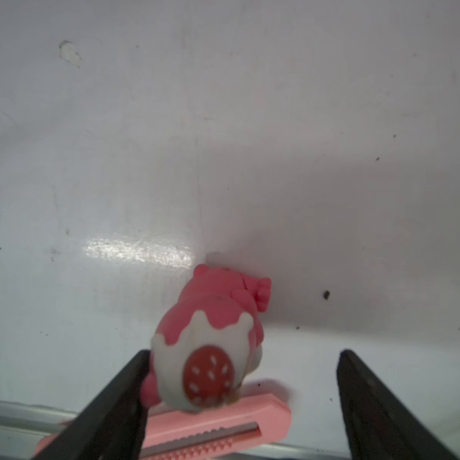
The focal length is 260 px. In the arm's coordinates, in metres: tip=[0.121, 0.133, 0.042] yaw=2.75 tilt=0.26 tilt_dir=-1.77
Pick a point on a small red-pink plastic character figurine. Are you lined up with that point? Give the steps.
Small red-pink plastic character figurine: pixel (208, 337)
Going straight down, the gripper lands at: (249, 313)
Error right in the image ~ -0.009 m
Error up in the image ~ 0.025 m, after correcting for the viewing angle (in raw pixels, the point is below the landing spot)
Image right, in the arm's axes = (cos(yaw), sin(yaw)) = (cos(2.75), sin(2.75)) = (-0.924, 0.382)
Image up, in the arm's axes = (-sin(yaw), cos(yaw)) = (-0.382, -0.924)
Move = error right * image right + error up * image up = -0.009 * (-0.924, 0.382) + 0.025 * (-0.382, -0.924) = (-0.001, -0.027) m
Target = tip + move = (0.121, 0.133) + (-0.001, -0.027) = (0.120, 0.106) m
Distance to move = sqrt((-0.001)**2 + (-0.027)**2) = 0.027 m
Lined up (within 0.02 m)? 0.027 >= 0.02, so no
